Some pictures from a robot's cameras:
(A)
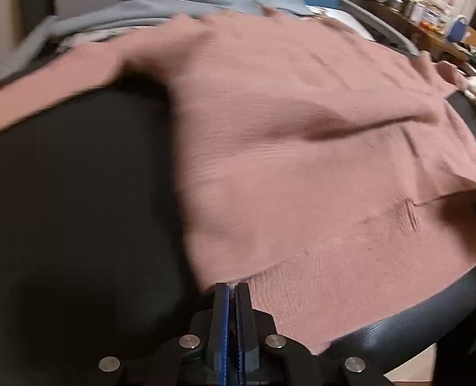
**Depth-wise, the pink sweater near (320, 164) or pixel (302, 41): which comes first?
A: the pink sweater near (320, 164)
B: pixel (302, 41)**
A

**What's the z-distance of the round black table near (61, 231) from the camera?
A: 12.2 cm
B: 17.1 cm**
B

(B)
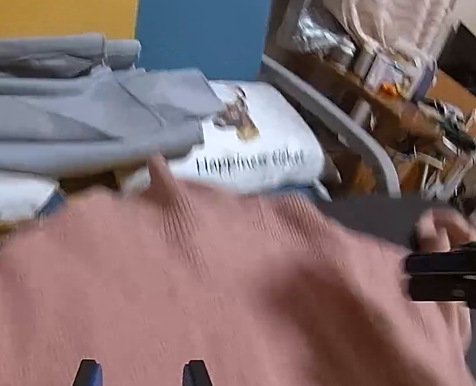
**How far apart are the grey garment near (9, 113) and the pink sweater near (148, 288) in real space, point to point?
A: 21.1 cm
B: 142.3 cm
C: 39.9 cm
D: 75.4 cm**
C

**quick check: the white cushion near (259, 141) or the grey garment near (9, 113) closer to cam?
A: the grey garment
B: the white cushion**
A

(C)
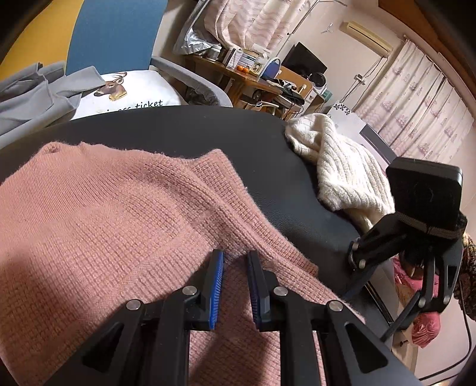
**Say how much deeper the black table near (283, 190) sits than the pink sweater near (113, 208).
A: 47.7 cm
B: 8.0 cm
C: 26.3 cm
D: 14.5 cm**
D

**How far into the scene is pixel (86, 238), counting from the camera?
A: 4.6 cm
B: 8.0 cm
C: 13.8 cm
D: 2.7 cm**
B

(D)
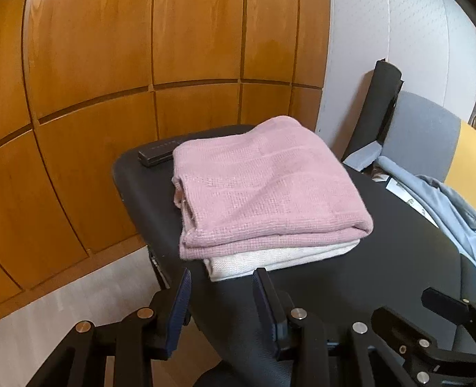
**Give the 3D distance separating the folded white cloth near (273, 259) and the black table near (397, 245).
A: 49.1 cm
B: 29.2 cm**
B

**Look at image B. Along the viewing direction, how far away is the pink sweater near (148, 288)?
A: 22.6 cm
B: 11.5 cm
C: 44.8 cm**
A

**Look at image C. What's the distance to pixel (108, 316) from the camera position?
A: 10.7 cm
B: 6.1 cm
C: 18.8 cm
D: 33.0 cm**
B

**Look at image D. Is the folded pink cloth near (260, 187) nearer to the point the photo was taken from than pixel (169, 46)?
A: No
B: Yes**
B

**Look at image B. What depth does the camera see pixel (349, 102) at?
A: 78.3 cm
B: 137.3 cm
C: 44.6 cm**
B

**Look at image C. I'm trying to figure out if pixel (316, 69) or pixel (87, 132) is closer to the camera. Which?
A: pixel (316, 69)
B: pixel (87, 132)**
B

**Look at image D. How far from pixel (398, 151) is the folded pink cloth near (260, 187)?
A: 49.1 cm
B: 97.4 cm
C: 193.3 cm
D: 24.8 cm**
B

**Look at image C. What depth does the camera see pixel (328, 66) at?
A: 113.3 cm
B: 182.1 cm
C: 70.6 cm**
B

